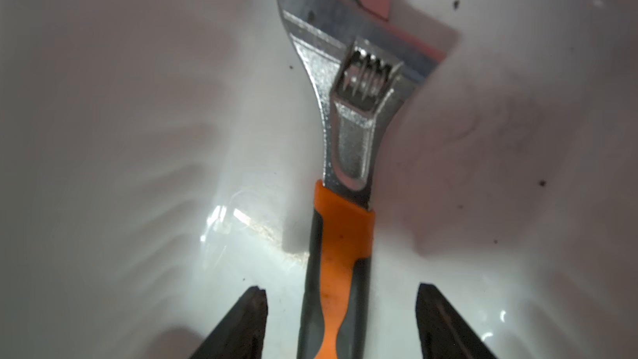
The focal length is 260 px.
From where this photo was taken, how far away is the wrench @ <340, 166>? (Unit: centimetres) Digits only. 9.6
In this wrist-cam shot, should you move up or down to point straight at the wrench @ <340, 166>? up
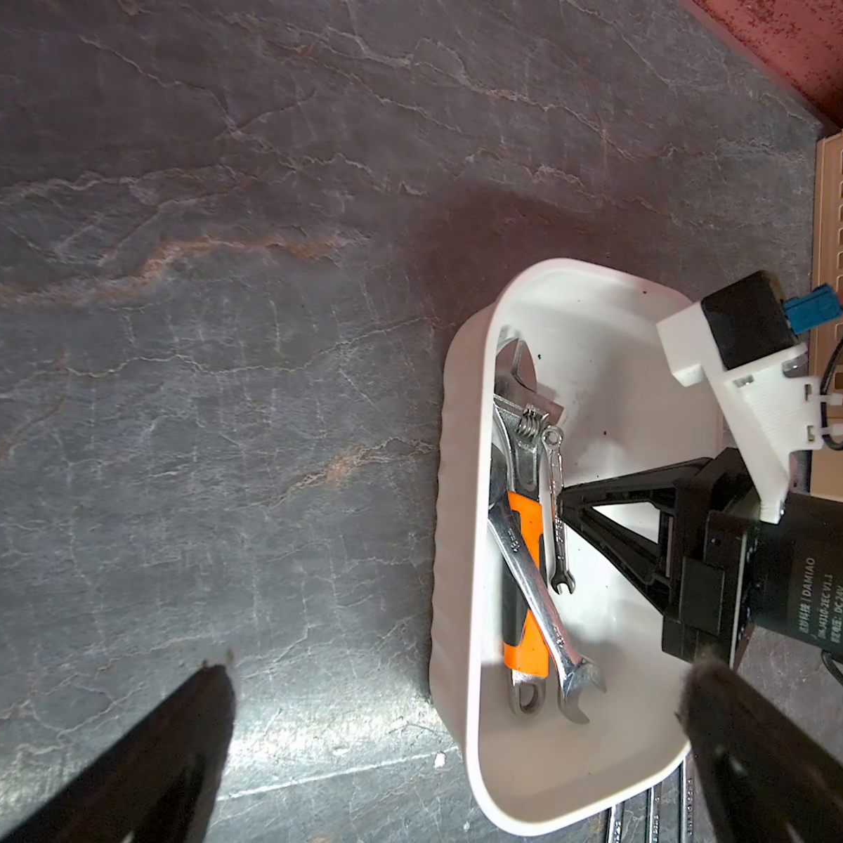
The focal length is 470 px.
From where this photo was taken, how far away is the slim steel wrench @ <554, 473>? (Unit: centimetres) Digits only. 28.7
